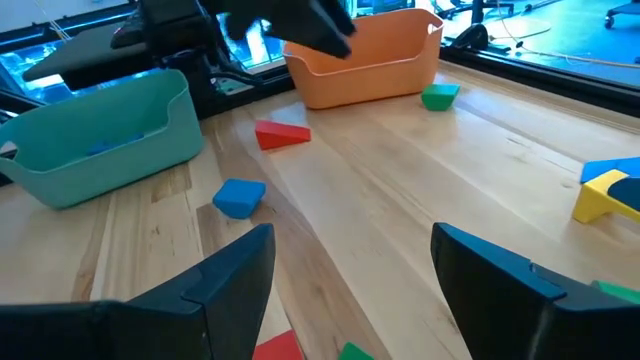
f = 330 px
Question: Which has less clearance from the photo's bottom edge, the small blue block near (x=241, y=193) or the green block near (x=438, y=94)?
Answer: the small blue block

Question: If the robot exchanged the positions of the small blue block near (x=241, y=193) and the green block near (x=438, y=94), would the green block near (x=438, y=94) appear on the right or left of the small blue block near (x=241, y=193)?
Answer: left

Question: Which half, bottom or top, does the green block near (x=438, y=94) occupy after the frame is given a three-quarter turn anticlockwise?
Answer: bottom

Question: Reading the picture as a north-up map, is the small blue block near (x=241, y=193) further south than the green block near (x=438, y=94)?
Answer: yes

